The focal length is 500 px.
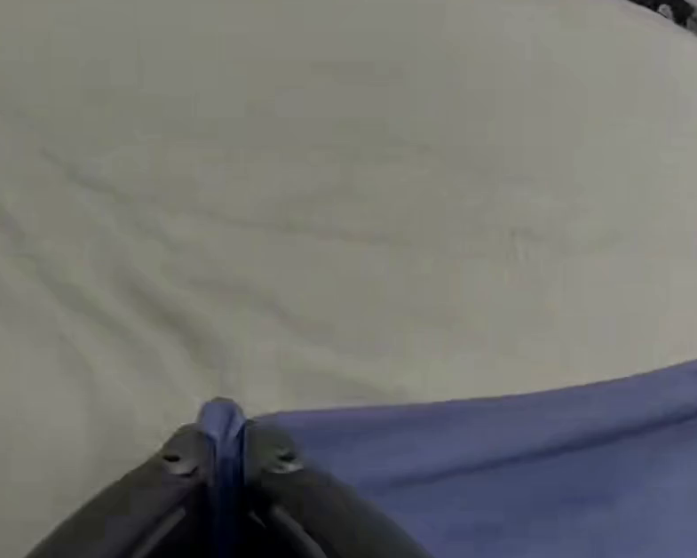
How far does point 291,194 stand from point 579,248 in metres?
0.17

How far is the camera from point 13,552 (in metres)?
0.12

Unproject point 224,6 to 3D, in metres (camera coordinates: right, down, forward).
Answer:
(-0.093, -0.219, 0.358)

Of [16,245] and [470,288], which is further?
[470,288]

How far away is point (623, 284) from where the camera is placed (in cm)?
28.0

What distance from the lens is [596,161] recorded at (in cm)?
37.5

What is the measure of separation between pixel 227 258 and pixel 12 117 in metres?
0.15

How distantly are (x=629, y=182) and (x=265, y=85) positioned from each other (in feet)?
0.91

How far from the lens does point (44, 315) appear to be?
16.0 centimetres

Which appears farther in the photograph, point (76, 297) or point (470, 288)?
point (470, 288)

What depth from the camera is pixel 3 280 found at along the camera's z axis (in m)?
0.16

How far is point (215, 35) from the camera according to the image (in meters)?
0.33

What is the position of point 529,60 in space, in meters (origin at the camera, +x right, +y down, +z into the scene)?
(0.192, -0.207, 0.464)

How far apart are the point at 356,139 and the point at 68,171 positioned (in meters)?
0.17

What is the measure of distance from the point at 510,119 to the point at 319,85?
0.507ft

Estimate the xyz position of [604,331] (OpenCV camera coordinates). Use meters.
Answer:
(0.137, 0.031, 0.253)

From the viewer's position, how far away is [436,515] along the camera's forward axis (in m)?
0.17

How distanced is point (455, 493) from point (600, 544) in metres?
0.08

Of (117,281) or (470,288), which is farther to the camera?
(470,288)

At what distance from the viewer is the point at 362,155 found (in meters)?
0.28

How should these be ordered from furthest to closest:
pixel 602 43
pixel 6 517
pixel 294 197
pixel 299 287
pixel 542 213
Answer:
pixel 602 43
pixel 542 213
pixel 294 197
pixel 299 287
pixel 6 517

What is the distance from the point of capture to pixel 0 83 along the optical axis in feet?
0.75

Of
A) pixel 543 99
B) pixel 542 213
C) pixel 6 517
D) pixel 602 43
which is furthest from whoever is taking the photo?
pixel 602 43
